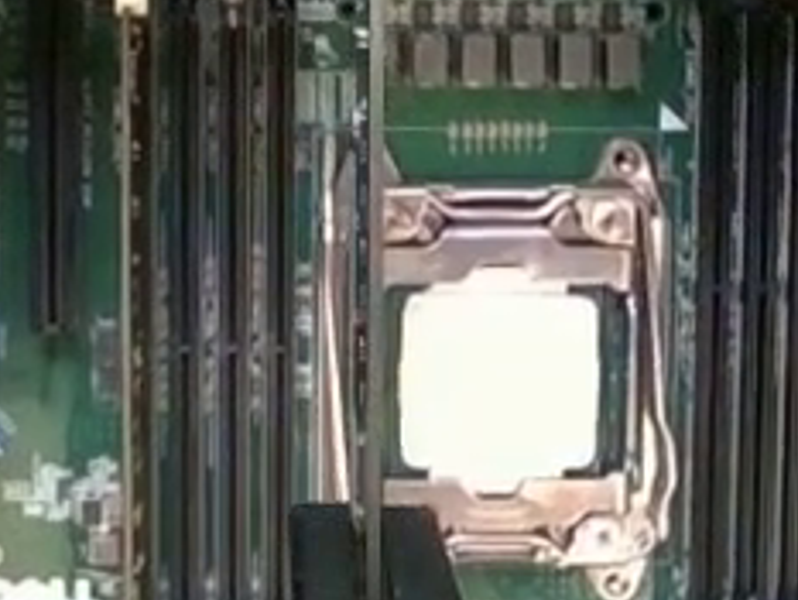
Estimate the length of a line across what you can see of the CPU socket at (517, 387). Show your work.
Real size ≈ 8.2 cm
Opposite edges: (506, 186), (527, 562)
Size in pixels = √((527 − 506)² + (562 − 186)²) = 377 px
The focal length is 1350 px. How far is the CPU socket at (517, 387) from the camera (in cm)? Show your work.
Depth = focal length × real size / size in pixels = 1350 × 8.2 / 377 = 29.4 cm
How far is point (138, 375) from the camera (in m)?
0.282
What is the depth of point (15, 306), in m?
0.295
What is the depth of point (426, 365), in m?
0.288
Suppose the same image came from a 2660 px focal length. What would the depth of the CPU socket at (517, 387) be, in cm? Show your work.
Depth = focal length × real size / size in pixels = 2660 × 8.2 / 377 = 57.9 cm
